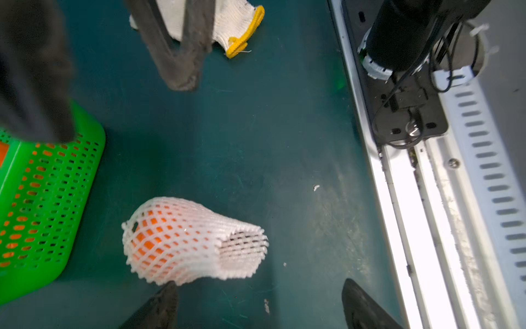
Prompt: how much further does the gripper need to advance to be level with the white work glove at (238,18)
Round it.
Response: Estimated 9 inches.

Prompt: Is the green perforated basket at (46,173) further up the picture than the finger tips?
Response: Yes.

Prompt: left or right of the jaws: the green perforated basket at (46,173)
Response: It's left for the green perforated basket at (46,173).

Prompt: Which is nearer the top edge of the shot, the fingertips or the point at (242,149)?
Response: The point at (242,149) is nearer the top of the shot than the fingertips.

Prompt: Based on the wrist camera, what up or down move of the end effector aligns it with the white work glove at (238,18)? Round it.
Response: Just 6 inches up.

